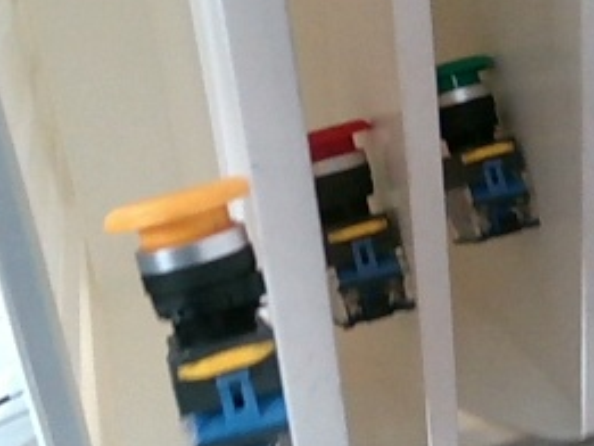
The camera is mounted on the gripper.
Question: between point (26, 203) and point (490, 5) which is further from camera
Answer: point (490, 5)

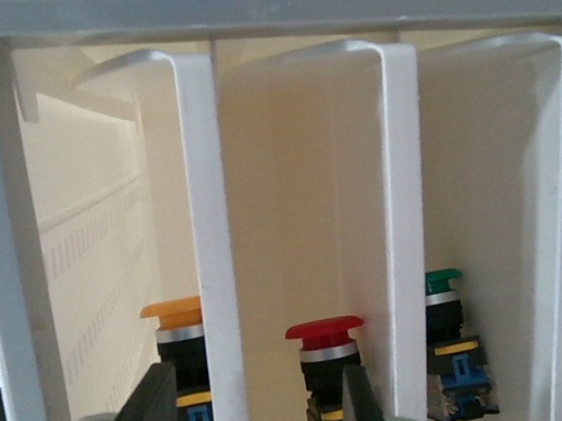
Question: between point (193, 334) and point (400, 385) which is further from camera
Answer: point (193, 334)

